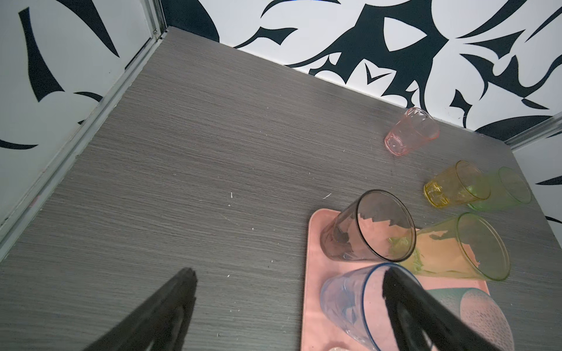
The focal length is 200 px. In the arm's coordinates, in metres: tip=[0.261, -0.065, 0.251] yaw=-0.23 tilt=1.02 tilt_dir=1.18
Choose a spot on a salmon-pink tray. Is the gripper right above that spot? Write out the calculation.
Salmon-pink tray: pixel (323, 337)
Spot straight below the gripper: (244, 288)
Offset right in the image ~ 0.121 m
Offset up in the image ~ -0.059 m
Image right, in the arm's axes = (cos(yaw), sin(yaw)) = (cos(-0.23), sin(-0.23)) = (0.974, -0.228)
Image up, in the arm's axes = (-sin(yaw), cos(yaw)) = (0.228, 0.974)
Move = offset right * image right + offset up * image up = 0.121 * (0.974, -0.228) + (-0.059) * (0.228, 0.974) = (0.104, -0.085) m
Target = tip + move = (0.261, -0.065) + (0.104, -0.085) = (0.365, -0.150) m
Length of the move = sqrt(0.104**2 + (-0.085)**2) = 0.134 m
Lined up (within 0.02 m)? 0.134 >= 0.02, so no
